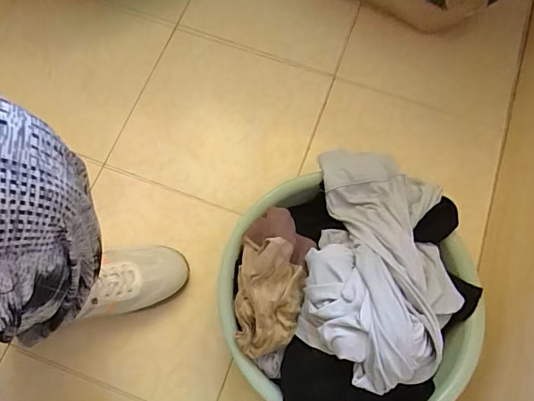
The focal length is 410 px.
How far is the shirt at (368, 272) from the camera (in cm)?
45.5
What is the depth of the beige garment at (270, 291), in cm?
45.4
